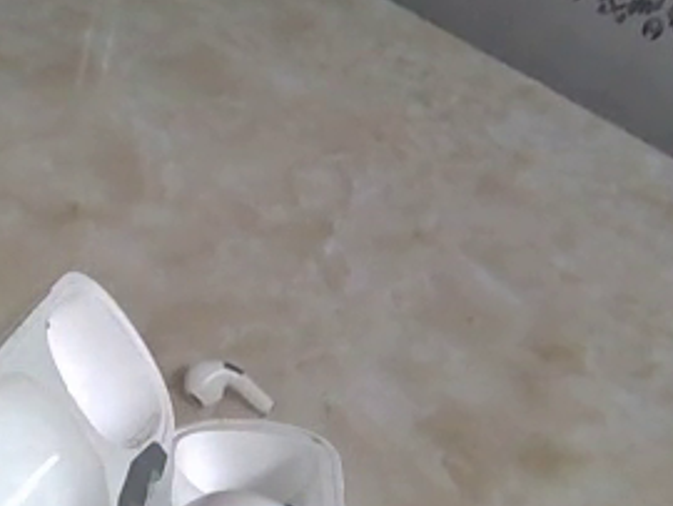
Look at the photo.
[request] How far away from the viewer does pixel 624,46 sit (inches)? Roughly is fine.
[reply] 29 in from the camera.
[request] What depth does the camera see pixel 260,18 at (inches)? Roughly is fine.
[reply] Around 24 in.
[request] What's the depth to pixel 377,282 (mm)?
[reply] Roughly 435 mm from the viewpoint.
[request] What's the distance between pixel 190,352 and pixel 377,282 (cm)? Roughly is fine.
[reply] My estimate is 11 cm.
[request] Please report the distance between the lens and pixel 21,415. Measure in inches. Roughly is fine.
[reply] Its depth is about 3 in.
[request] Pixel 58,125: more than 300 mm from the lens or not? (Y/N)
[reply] Y
